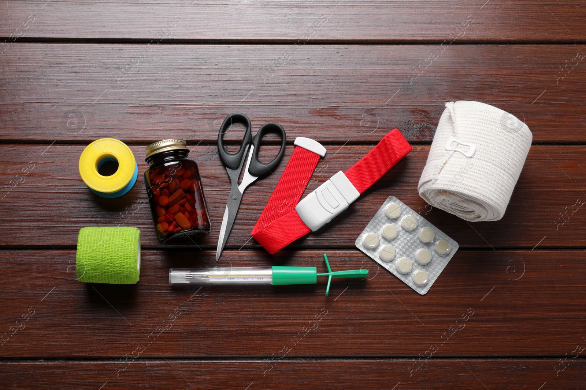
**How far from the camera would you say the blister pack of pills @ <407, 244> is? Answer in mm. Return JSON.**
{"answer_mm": 432}

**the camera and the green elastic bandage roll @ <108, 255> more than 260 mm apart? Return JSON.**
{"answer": true}

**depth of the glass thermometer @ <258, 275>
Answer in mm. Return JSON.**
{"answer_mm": 415}

